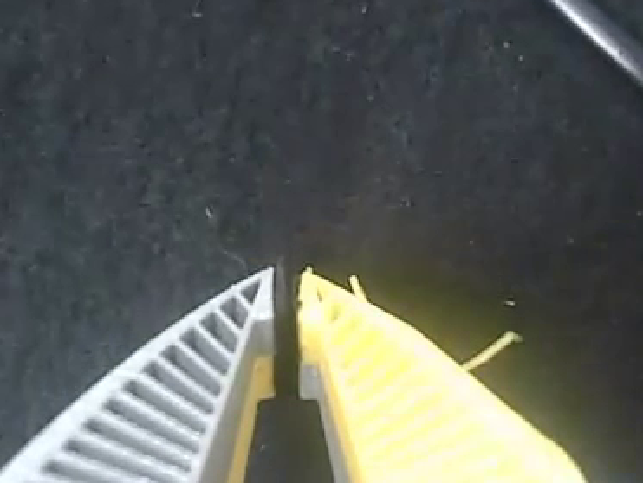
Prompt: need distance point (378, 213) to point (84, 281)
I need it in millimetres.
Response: Approx. 48 millimetres

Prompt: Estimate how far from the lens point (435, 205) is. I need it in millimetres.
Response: Approx. 122 millimetres

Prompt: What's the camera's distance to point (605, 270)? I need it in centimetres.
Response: Approx. 11.9 centimetres

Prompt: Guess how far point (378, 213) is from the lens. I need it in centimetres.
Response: Approx. 12.3 centimetres

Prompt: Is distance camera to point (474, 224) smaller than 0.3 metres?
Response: Yes

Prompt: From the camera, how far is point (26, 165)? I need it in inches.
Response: Approx. 5.1 inches

